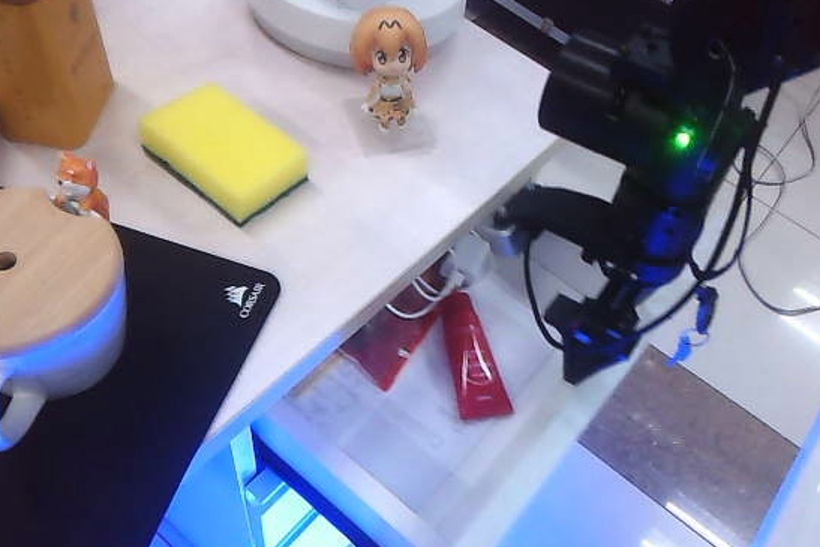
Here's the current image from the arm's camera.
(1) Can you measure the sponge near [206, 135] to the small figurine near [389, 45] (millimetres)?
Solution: ~144 mm.
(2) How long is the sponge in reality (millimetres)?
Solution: ~103 mm.
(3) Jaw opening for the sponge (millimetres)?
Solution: ~72 mm.
